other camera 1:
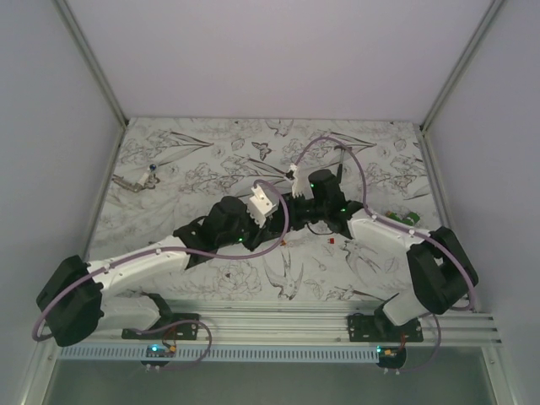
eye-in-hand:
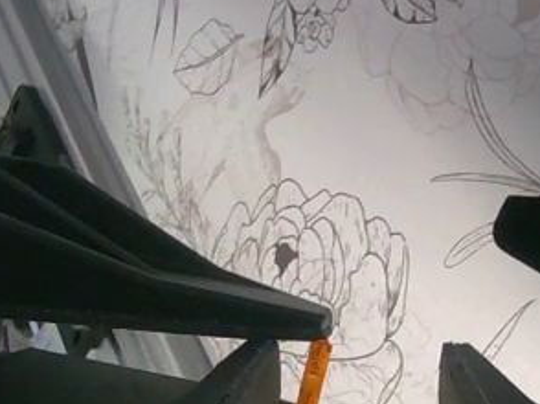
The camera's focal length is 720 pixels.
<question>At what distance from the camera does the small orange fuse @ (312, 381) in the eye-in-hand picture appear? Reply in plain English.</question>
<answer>That's 15.2 centimeters.</answer>
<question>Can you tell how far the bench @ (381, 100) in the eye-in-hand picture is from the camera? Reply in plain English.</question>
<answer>I'd estimate 30.5 centimeters.</answer>
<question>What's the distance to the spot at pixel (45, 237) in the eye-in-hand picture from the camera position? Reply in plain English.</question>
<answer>It's roughly 12.8 centimeters from the lens.</answer>
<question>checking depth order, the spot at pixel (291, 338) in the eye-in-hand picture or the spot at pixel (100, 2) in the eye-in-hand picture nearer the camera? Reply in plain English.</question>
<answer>Closer: the spot at pixel (291, 338) in the eye-in-hand picture</answer>
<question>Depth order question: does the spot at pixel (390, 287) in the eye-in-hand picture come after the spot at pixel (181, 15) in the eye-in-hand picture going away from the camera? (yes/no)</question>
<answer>No</answer>
